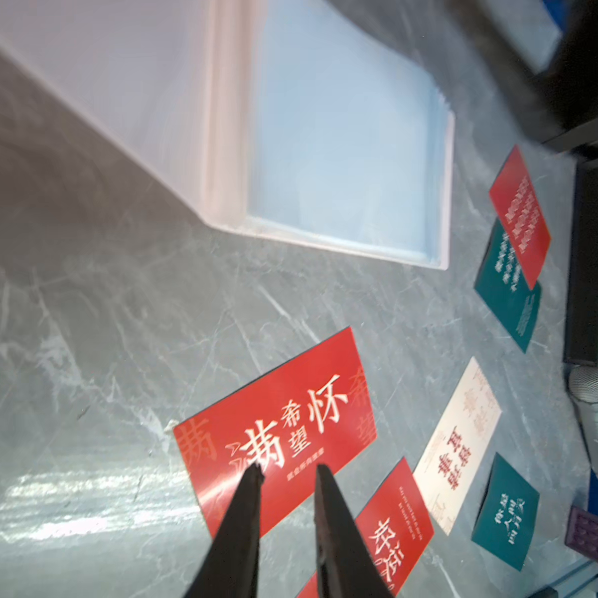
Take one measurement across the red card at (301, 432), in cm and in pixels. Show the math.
True size ≈ 13.9 cm
Edges: (196, 493), (368, 394)
Size in pixels = √((368 - 196)² + (493 - 394)²) = 198 px
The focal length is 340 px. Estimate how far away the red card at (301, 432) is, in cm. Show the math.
Depth = focal length · true size / size in pixels = 340 · 13.9 / 198 = 23.9 cm
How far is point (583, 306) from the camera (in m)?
0.47
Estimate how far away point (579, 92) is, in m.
0.13
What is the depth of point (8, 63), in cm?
14.4
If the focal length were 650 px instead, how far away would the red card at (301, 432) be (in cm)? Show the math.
Depth = focal length · true size / size in pixels = 650 · 13.9 / 198 = 45.6 cm
